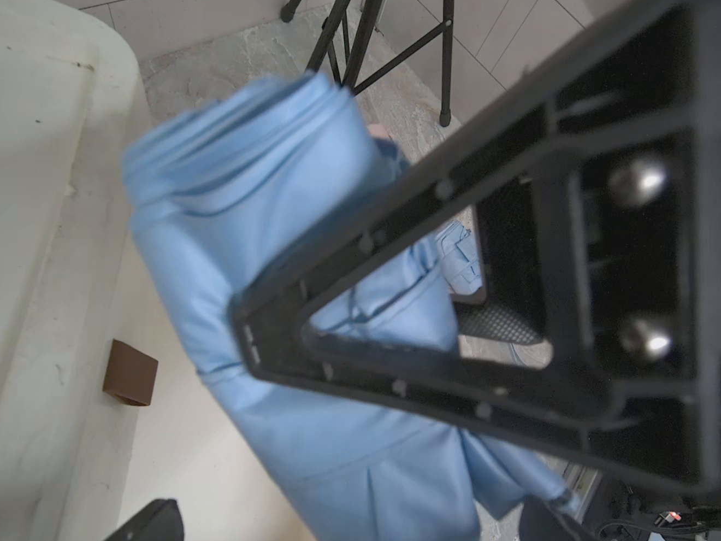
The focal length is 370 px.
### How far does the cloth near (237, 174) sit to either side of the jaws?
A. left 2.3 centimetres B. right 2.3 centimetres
A

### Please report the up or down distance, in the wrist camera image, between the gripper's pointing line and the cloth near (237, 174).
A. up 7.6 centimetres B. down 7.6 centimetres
A

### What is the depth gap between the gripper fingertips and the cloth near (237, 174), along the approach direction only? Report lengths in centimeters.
1.5 centimetres

